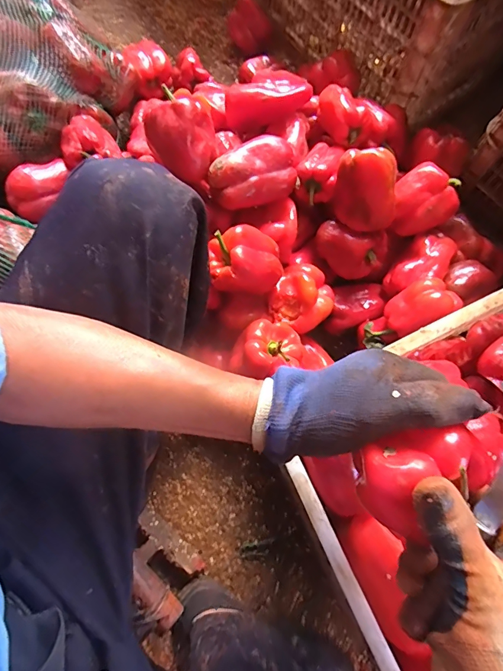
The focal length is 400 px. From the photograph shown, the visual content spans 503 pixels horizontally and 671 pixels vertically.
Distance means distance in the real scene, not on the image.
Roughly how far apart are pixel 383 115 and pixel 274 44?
40.8 centimetres

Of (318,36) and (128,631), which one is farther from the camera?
(318,36)

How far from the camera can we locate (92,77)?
2.325 feet

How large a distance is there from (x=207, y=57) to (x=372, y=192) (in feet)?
2.016

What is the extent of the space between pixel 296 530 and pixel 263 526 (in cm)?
5.1

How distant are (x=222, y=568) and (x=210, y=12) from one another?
1204mm

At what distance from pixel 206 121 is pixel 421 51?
39.7 centimetres

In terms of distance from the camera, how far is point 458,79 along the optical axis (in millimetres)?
788

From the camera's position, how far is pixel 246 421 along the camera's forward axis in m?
0.277

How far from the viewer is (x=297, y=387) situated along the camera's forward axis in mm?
284

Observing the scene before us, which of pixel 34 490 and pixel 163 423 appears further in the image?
pixel 34 490

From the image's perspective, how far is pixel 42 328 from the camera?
10.51 inches

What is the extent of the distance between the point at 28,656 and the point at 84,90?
31.26 inches

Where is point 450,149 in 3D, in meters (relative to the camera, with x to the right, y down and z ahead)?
(0.332, -0.310, 0.675)

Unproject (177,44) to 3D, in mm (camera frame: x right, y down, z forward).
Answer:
(-172, -680, 941)

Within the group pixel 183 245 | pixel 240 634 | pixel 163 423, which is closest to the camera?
pixel 163 423

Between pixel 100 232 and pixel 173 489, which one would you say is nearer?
pixel 100 232

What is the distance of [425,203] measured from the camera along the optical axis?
1.995 ft

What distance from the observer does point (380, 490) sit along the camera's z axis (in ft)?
0.813

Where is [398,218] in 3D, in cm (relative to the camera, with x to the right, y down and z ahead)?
(22.7, -18.0, 62.3)

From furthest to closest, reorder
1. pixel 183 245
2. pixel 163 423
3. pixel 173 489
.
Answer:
pixel 173 489 > pixel 183 245 > pixel 163 423

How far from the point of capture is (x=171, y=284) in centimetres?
32.0

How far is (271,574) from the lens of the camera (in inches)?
23.96
